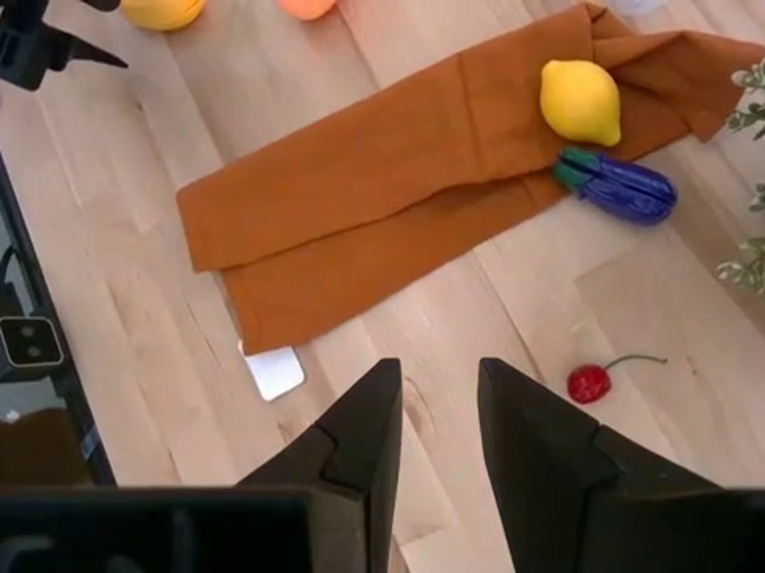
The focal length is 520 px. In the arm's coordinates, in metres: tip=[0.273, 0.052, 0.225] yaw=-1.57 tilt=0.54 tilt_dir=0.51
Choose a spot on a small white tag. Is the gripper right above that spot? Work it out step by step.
Small white tag: pixel (276, 368)
Spot straight below the gripper: (515, 359)
Error right in the image ≈ -0.170 m
Error up in the image ≈ -0.008 m
Image right, in the arm's axes = (cos(yaw), sin(yaw)) = (cos(-1.57), sin(-1.57)) = (0.001, -1.000)
Image up, in the arm's axes = (-sin(yaw), cos(yaw)) = (1.000, 0.001)
Move = error right × image right + error up × image up = -0.170 × (0.001, -1.000) + (-0.008) × (1.000, 0.001) = (-0.008, 0.170) m
Target = tip + move = (0.273, 0.052) + (-0.008, 0.170) = (0.265, 0.222) m
Distance to move = √((-0.008)² + 0.170²) = 0.170 m
Lined up (within 0.02 m)? 0.170 ≥ 0.02, so no
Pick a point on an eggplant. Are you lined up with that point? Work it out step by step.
Eggplant: pixel (622, 188)
Spot straight below the gripper: (515, 359)
Error right in the image ≈ 0.066 m
Error up in the image ≈ 0.103 m
Image right, in the arm's axes = (cos(yaw), sin(yaw)) = (cos(-1.57), sin(-1.57)) = (0.001, -1.000)
Image up, in the arm's axes = (-sin(yaw), cos(yaw)) = (1.000, 0.001)
Move = error right × image right + error up × image up = 0.066 × (0.001, -1.000) + 0.103 × (1.000, 0.001) = (0.103, -0.066) m
Target = tip + move = (0.273, 0.052) + (0.103, -0.066) = (0.376, -0.014) m
Distance to move = √(0.103² + (-0.066)²) = 0.122 m
Lined up (within 0.02 m)? 0.122 ≥ 0.02, so no
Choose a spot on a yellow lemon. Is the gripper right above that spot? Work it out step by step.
Yellow lemon: pixel (580, 102)
Spot straight below the gripper: (515, 359)
Error right in the image ≈ 0.043 m
Error up in the image ≈ 0.154 m
Image right, in the arm's axes = (cos(yaw), sin(yaw)) = (cos(-1.57), sin(-1.57)) = (0.001, -1.000)
Image up, in the arm's axes = (-sin(yaw), cos(yaw)) = (1.000, 0.001)
Move = error right × image right + error up × image up = 0.043 × (0.001, -1.000) + 0.154 × (1.000, 0.001) = (0.154, -0.043) m
Target = tip + move = (0.273, 0.052) + (0.154, -0.043) = (0.427, 0.009) m
Distance to move = √(0.154² + (-0.043)²) = 0.160 m
Lined up (within 0.02 m)? 0.160 ≥ 0.02, so no
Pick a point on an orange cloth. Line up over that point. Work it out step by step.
Orange cloth: pixel (322, 225)
Spot straight below the gripper: (515, 359)
Error right in the image ≈ -0.135 m
Error up in the image ≈ 0.096 m
Image right, in the arm's axes = (cos(yaw), sin(yaw)) = (cos(-1.57), sin(-1.57)) = (0.001, -1.000)
Image up, in the arm's axes = (-sin(yaw), cos(yaw)) = (1.000, 0.001)
Move = error right × image right + error up × image up = -0.135 × (0.001, -1.000) + 0.096 × (1.000, 0.001) = (0.096, 0.135) m
Target = tip + move = (0.273, 0.052) + (0.096, 0.135) = (0.369, 0.187) m
Distance to move = √(0.096² + 0.135²) = 0.166 m
Lined up already (within 0.02 m)? 0.166 ≥ 0.02, so no
